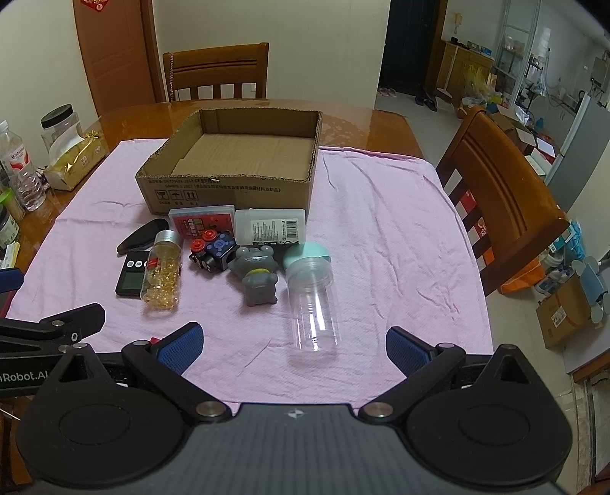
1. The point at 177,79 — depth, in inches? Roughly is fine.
Maybe 32 inches.
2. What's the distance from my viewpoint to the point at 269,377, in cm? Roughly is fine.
Roughly 27 centimetres from the viewpoint.
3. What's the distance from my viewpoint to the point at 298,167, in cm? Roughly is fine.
About 46 centimetres.
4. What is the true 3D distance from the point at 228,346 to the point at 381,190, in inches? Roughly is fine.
About 13 inches, straight-line.
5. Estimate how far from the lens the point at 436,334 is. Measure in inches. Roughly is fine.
It's roughly 12 inches from the lens.
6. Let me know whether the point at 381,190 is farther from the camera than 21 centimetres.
yes
